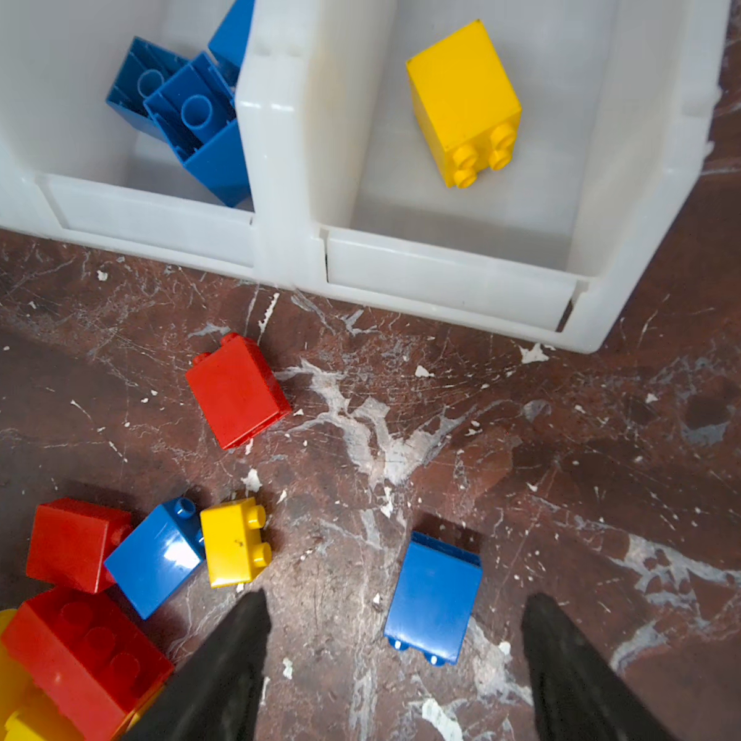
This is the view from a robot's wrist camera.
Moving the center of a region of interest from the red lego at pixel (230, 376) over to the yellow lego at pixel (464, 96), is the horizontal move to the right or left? right
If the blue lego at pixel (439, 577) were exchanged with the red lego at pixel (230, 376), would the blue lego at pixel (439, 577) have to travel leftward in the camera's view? yes
